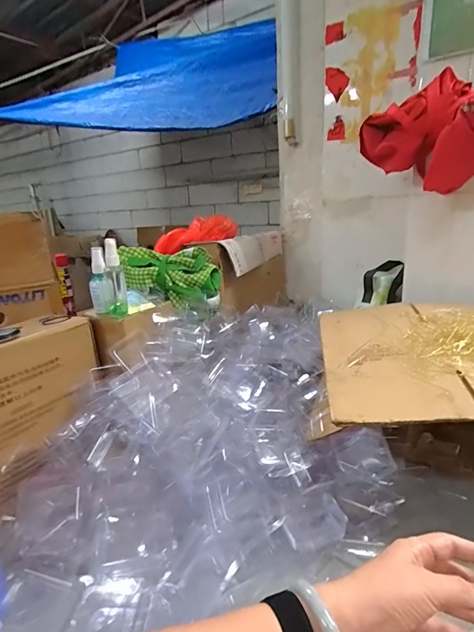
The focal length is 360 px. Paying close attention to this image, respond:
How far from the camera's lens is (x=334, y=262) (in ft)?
3.476

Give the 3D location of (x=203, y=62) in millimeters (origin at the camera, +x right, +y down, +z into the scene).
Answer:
(-215, -1623, 2318)

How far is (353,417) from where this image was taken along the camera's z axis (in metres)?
0.466

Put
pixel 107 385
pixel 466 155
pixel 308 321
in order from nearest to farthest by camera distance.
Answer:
pixel 107 385, pixel 466 155, pixel 308 321

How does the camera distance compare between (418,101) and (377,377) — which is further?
(418,101)

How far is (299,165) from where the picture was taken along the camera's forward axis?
3.441 feet

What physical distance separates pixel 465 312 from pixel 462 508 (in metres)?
0.326

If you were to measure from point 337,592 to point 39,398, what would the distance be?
0.519 m

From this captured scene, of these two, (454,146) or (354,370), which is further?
(454,146)

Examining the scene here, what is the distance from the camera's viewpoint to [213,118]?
7.251 ft

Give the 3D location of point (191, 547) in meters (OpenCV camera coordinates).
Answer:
(-0.057, 0.289, 0.453)

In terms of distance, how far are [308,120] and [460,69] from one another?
1.265ft

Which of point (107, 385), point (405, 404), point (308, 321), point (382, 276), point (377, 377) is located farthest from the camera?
point (382, 276)

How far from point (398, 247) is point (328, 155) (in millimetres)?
313

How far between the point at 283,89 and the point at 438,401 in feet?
3.007

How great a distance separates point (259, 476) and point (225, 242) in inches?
20.86

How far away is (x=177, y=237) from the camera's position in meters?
0.908

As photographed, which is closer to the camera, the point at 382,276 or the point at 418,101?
the point at 418,101

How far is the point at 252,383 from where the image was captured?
622 mm

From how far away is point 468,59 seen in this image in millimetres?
691

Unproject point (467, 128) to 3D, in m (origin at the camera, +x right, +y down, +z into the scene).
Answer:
(0.389, -0.318, 0.612)

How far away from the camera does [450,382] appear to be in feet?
1.591

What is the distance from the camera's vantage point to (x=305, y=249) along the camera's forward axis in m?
1.115
